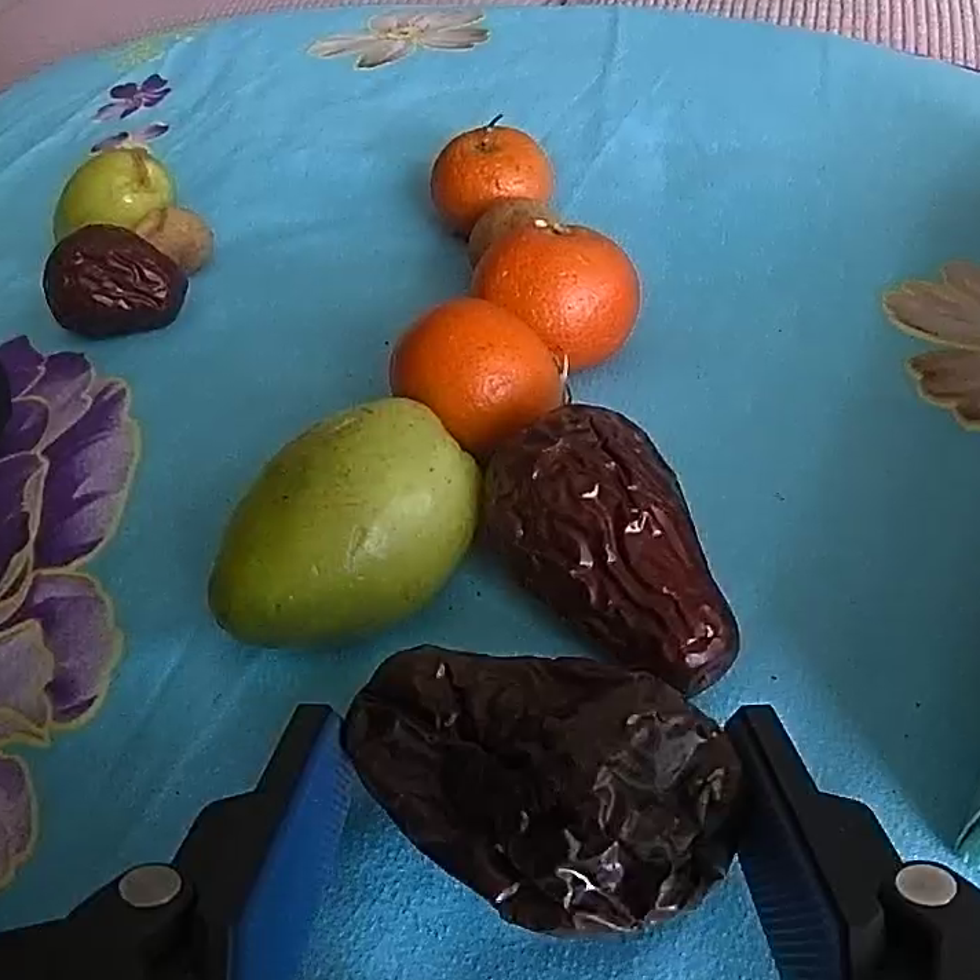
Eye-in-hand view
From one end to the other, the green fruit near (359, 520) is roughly 5.1 centimetres.
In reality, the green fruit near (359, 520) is 3.6 centimetres wide.
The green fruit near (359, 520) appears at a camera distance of 13.6 centimetres.
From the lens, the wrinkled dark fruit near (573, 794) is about 9.5 centimetres away.
